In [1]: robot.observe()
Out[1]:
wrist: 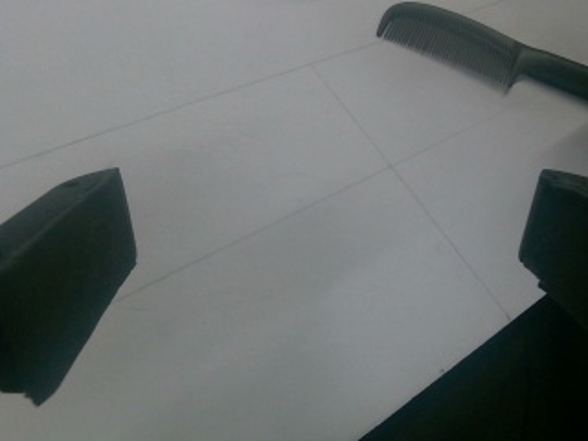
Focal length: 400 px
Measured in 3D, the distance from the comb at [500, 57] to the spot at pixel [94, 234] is 0.311 m.
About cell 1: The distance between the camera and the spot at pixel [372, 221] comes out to 0.222 m.
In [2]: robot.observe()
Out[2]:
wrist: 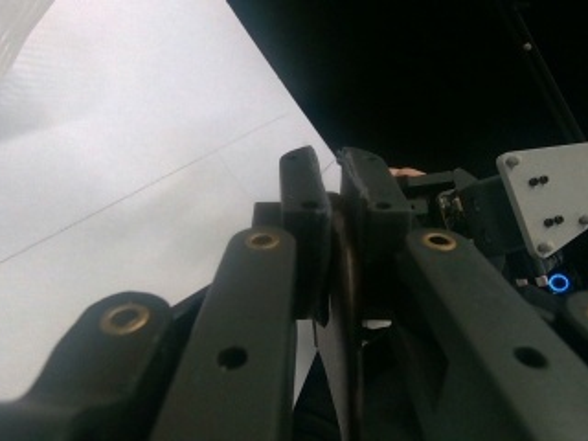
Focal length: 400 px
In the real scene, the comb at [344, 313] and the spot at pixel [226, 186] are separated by 0.296 m, point to point.
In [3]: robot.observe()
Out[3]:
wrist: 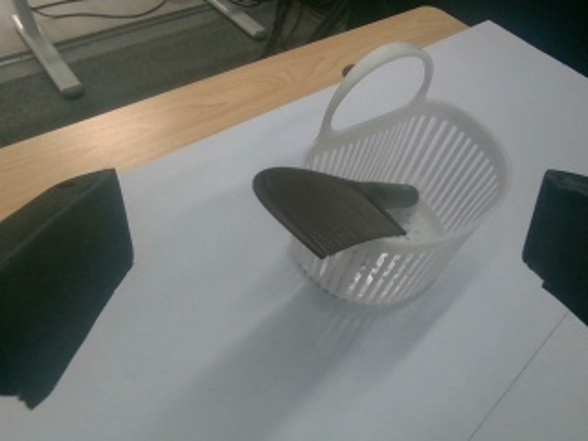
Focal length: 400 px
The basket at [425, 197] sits 0.323 m from the camera.
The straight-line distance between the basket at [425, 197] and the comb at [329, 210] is 0.174 m.
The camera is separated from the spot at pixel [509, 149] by 0.402 m.
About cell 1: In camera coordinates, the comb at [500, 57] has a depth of 0.289 m.
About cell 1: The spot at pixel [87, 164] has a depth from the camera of 0.214 m.
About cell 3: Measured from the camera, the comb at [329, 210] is 0.175 m away.
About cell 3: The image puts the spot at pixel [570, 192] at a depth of 0.075 m.
